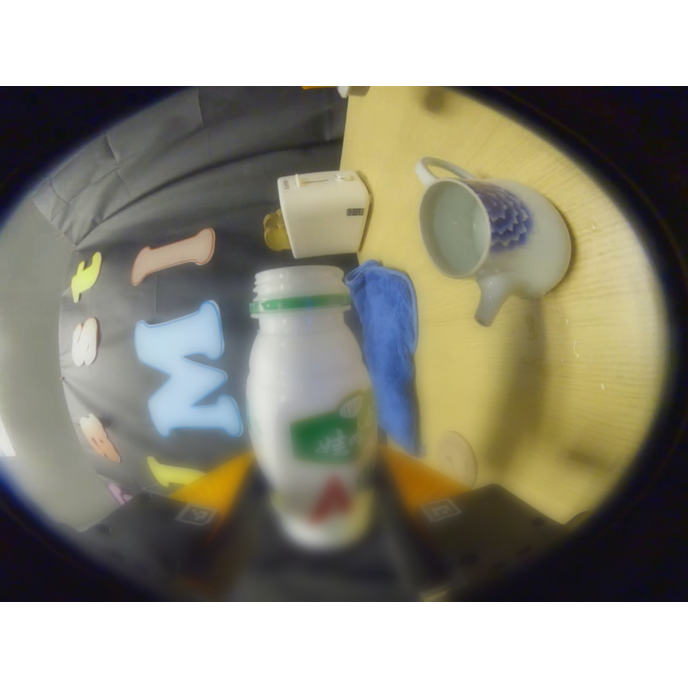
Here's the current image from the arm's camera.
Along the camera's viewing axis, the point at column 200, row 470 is 45.2 cm out.
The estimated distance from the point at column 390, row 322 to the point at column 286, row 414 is 28.2 cm.
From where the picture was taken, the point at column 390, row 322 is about 33.3 cm away.
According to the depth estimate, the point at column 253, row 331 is 48.1 cm from the camera.
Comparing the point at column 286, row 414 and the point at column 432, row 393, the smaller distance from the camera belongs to the point at column 286, row 414.
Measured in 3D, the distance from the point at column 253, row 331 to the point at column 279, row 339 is 44.1 cm.
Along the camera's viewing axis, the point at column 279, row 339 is 7.7 cm out.
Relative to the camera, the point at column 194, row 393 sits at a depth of 45.8 cm.
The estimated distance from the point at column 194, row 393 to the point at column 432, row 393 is 49.9 cm.
